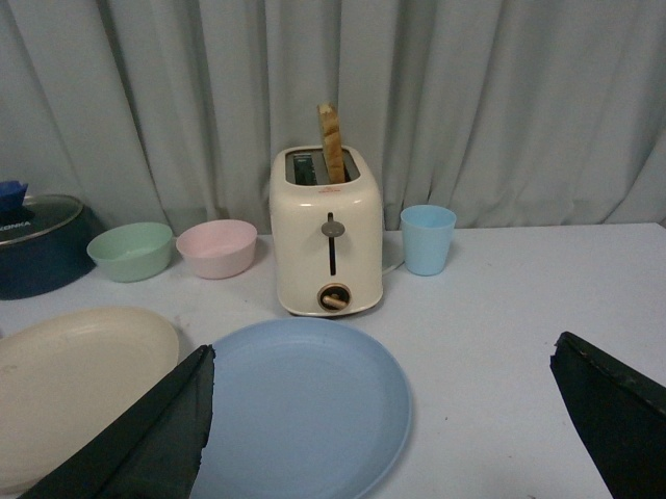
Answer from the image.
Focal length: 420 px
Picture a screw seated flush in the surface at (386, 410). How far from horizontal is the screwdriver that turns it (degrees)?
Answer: Approximately 74 deg
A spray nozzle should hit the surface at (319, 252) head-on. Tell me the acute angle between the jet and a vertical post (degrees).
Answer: Approximately 89 deg
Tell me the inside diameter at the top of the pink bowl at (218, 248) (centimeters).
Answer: Approximately 10.3 cm
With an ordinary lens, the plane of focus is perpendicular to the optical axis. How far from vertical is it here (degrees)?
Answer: Approximately 30 deg
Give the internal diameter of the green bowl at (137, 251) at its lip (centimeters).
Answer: Approximately 10.0 cm
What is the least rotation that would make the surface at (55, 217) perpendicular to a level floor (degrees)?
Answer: Approximately 82 deg
